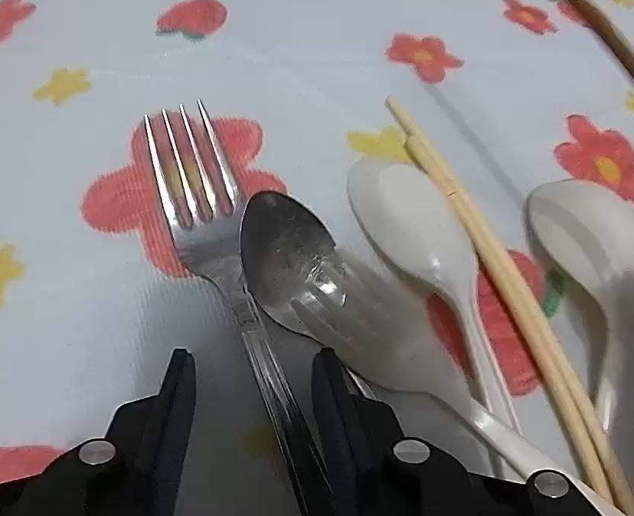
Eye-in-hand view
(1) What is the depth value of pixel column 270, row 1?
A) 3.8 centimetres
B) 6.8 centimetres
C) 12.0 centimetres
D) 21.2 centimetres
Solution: D)
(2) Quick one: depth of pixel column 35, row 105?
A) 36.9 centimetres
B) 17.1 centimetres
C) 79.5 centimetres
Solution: B)
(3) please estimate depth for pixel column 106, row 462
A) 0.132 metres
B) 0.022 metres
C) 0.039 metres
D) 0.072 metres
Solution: D)
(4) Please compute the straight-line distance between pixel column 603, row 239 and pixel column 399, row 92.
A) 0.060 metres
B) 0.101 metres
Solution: B)
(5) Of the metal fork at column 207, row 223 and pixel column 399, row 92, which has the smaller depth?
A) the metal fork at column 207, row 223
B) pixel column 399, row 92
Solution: A)
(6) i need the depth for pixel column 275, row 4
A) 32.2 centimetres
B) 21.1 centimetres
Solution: B)
